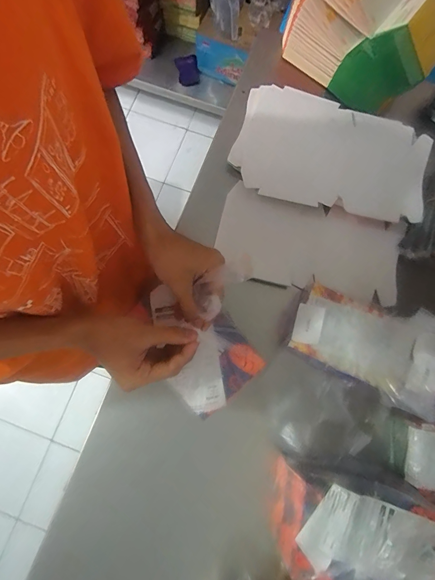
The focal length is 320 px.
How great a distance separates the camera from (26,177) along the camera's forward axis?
0.233 m

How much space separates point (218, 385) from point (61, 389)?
46.56 inches

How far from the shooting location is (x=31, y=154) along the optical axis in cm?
22.6

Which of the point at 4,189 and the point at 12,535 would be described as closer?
the point at 4,189

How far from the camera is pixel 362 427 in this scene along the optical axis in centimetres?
51.7

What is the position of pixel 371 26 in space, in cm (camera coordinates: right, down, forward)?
(24.4, -41.7, 51.0)

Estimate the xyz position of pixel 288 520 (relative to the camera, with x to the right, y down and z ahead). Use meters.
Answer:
(0.096, 0.310, 0.433)

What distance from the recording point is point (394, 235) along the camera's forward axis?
57.0 cm

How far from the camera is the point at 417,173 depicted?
579mm

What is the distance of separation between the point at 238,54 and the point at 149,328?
1.417 metres

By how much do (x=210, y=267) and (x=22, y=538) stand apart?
1424 millimetres

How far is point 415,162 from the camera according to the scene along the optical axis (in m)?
0.583

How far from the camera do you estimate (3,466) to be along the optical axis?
127.5cm

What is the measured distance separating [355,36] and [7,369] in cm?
74.6

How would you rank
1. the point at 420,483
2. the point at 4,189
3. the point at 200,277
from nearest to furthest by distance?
the point at 4,189, the point at 200,277, the point at 420,483

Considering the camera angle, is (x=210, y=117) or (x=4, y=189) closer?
(x=4, y=189)

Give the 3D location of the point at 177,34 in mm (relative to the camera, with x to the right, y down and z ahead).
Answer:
(-180, -1159, 1460)

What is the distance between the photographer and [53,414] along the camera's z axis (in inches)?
52.25

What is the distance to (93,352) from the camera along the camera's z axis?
1.142ft

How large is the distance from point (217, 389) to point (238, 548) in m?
0.356

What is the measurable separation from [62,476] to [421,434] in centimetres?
127.2

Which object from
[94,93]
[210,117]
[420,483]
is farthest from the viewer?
[210,117]

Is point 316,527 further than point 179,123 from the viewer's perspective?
No
